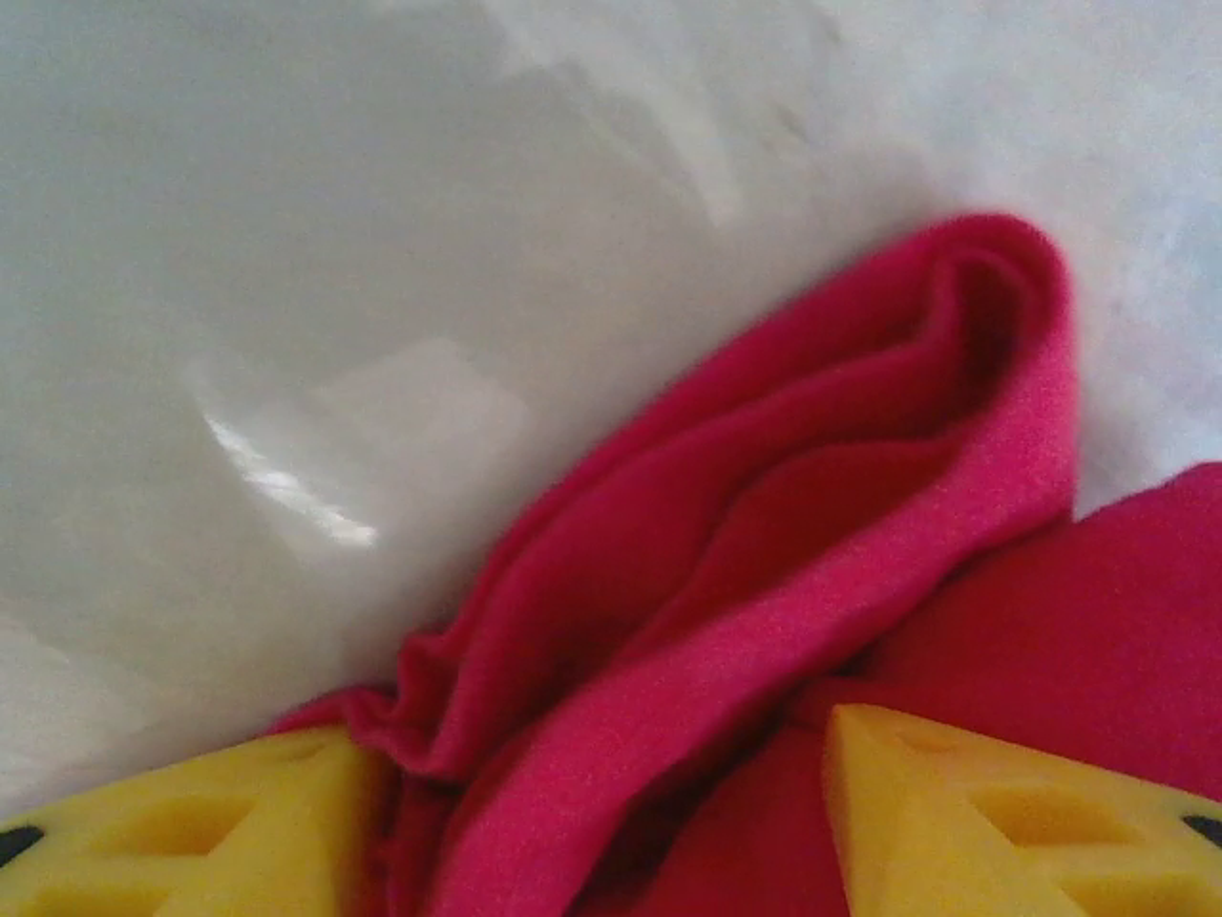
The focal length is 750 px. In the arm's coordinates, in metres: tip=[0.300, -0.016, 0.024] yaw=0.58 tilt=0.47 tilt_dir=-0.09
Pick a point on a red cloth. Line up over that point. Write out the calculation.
Red cloth: at (604, 744)
Going straight down, the gripper lands at: (606, 744)
Offset right in the image ≈ -0.004 m
Offset up in the image ≈ 0.018 m
Image right, in the arm's axes = (cos(yaw), sin(yaw)) = (cos(0.58), sin(0.58)) = (0.836, 0.548)
Image up, in the arm's axes = (-sin(yaw), cos(yaw)) = (-0.548, 0.836)
Move = offset right · image right + offset up · image up = -0.004 · (0.836, 0.548) + 0.018 · (-0.548, 0.836) = (-0.013, 0.013) m
Goal = tip + move = (0.300, -0.016) + (-0.013, 0.013) = (0.287, -0.003) m
Length of the move = √((-0.013)² + 0.013²) = 0.018 m
Lined up before moving (within 0.02 m)? 0.018 < 0.02, so yes
